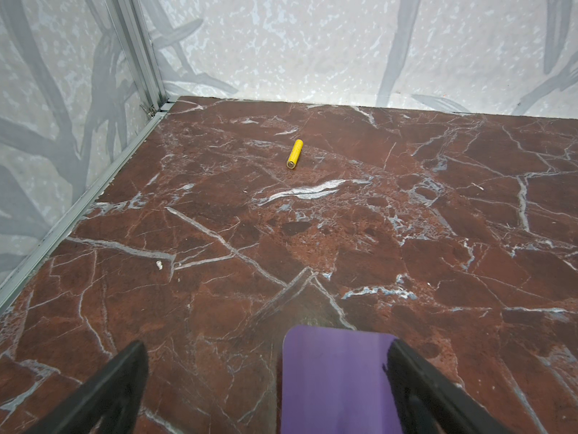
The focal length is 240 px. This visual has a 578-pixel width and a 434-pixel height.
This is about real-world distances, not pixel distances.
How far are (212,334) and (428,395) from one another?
132mm

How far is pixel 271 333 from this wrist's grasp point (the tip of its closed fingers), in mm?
78

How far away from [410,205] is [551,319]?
120 mm

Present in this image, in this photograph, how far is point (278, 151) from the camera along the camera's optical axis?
0.997 feet

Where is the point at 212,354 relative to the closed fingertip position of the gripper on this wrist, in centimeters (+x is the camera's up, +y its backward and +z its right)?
(-3.4, -6.3, -4.2)

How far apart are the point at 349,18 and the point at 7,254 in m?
0.488

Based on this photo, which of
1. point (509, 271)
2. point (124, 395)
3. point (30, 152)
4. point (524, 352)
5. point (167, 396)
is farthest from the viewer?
point (30, 152)

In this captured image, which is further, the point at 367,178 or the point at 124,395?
the point at 367,178

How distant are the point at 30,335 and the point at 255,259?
6.51 inches

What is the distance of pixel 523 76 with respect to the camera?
1.248 ft

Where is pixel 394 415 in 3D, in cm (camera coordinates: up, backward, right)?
(-9.4, -12.9, 5.3)

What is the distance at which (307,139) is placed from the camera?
12.73 inches

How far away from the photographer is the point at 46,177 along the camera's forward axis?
25.8 centimetres

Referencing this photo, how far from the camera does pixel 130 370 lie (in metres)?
0.080

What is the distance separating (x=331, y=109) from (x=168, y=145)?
23.9 centimetres

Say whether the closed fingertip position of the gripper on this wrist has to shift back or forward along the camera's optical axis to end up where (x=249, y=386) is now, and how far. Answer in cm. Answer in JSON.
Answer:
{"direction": "forward", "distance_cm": 5.3}

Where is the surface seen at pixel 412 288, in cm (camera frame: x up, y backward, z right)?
(-5.1, -19.8, 9.4)

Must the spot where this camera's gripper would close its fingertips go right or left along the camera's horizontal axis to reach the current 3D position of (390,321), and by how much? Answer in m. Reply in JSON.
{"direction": "right", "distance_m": 0.080}

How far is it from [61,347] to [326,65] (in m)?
0.436

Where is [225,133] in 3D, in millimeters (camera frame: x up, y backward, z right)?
(105, -323, -87)

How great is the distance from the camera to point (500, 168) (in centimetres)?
30.0

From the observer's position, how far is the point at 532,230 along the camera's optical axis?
0.796 feet

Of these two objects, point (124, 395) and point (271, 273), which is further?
point (271, 273)

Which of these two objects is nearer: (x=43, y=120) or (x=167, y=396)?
(x=167, y=396)

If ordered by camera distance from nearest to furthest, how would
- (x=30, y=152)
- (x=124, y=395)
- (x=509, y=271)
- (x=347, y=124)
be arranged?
(x=124, y=395) → (x=509, y=271) → (x=30, y=152) → (x=347, y=124)

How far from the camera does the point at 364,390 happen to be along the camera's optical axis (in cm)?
13.3

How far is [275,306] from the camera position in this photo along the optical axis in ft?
0.591
